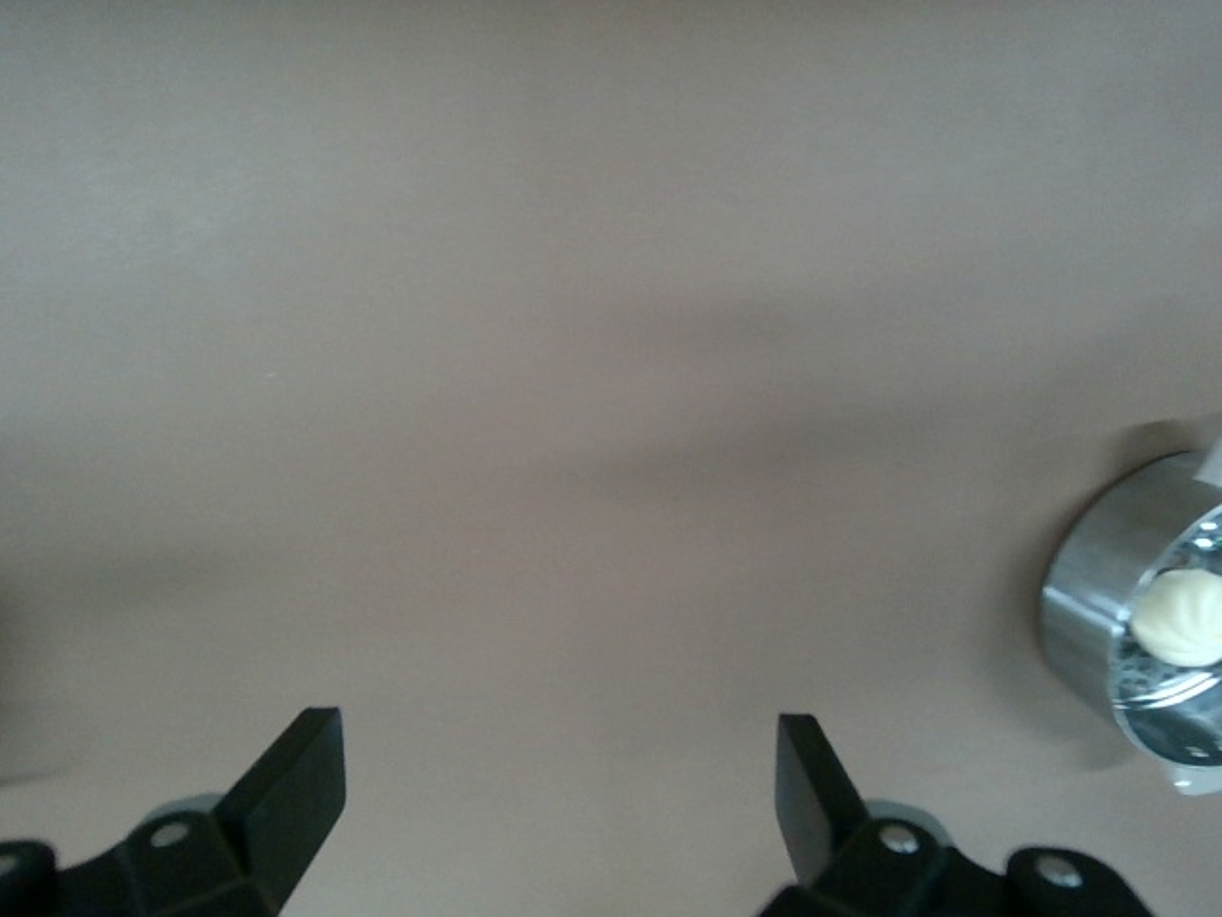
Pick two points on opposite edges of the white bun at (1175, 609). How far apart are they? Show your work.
Real span: about 7.5 cm
Endpoints: (1175, 570), (1175, 663)
Span in pixels = 663 - 570 = 93 px
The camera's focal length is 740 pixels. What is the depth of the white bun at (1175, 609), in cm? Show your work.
Depth = focal length * real span / span in pixels = 740 * 7.5 / 93 = 59.7 cm
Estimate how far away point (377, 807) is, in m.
0.561
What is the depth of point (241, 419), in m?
0.464
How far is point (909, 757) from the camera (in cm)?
62.6
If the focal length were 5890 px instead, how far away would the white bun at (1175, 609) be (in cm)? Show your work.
Depth = focal length * real span / span in pixels = 5890 * 7.5 / 93 = 475.0 cm
